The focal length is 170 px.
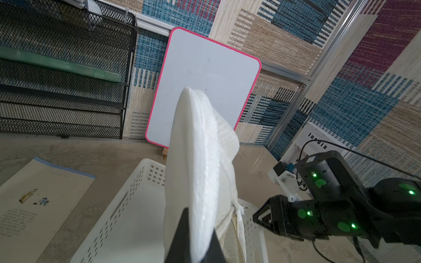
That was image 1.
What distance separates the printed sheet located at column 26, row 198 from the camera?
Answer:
About 13.0 in
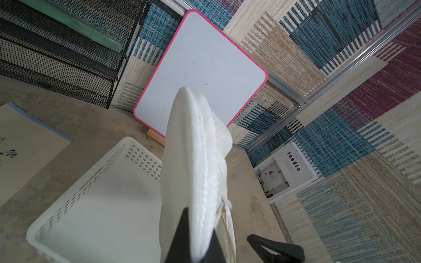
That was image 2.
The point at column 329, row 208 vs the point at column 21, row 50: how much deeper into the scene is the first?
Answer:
About 13.8 in
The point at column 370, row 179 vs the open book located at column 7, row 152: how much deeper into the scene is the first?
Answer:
About 12.8 in
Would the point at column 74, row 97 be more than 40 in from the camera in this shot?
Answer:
Nope
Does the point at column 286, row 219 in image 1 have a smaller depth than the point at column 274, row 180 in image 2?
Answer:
Yep
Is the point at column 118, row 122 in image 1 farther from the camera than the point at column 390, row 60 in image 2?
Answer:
Nope
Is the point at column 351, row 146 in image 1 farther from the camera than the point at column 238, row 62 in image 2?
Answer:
Yep
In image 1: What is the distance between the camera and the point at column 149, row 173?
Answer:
About 17.1 in
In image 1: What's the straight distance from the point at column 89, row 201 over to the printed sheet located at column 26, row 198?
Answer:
About 4.7 in
